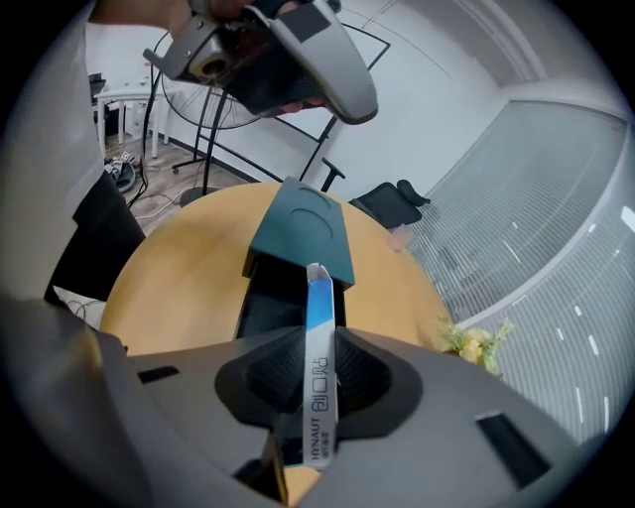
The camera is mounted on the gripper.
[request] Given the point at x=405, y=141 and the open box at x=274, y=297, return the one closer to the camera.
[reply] The open box at x=274, y=297.
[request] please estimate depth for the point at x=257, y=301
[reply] Approx. 6.7 inches.
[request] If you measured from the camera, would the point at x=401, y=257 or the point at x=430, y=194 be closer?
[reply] The point at x=401, y=257.
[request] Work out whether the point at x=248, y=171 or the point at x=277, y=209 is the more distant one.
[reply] The point at x=248, y=171.
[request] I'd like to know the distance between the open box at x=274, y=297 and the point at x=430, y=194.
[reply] Approx. 58.0 inches.
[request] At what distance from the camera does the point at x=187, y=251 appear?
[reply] Approx. 6.6 inches.
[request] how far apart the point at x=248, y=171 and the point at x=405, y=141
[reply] Approx. 62.2 inches.
